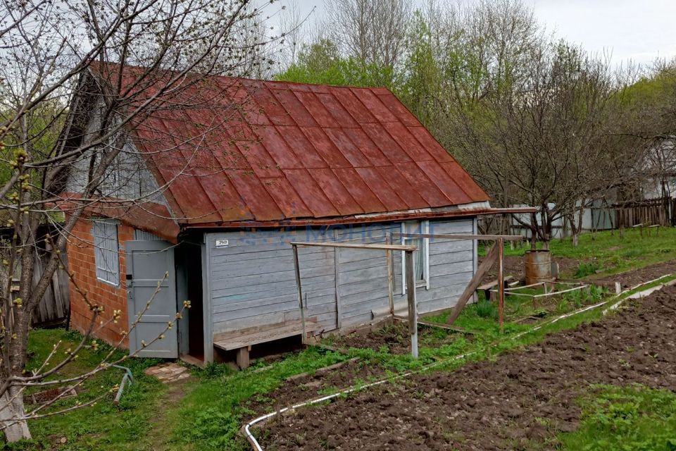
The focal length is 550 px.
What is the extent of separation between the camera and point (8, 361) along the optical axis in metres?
3.62

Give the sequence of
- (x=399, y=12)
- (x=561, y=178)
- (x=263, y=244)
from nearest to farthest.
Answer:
(x=263, y=244)
(x=561, y=178)
(x=399, y=12)

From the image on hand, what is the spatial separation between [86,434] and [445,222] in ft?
25.2

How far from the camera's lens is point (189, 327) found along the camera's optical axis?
9.77 metres

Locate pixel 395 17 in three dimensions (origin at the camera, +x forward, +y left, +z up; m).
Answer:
(29.20, -3.02, 10.96)

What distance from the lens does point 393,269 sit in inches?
434

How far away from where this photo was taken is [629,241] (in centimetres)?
2025

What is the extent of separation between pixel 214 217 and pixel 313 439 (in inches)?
168

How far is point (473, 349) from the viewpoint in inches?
320

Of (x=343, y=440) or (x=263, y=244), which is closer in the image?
(x=343, y=440)

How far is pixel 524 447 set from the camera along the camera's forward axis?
4.91 metres

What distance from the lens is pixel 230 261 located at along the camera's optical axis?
885 centimetres

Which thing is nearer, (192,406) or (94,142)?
(94,142)

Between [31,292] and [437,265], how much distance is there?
7.46 m

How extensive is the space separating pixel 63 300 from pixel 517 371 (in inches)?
445

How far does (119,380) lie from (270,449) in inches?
170

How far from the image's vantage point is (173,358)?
9.40 meters

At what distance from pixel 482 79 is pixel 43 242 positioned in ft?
65.0

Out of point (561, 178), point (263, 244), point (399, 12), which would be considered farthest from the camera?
point (399, 12)

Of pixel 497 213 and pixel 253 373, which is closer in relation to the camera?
pixel 253 373

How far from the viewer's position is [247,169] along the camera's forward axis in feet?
31.4

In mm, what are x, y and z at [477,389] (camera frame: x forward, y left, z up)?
(6352, -1601, -1876)

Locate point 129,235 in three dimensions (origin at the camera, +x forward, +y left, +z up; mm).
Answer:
(9844, 3695, -169)
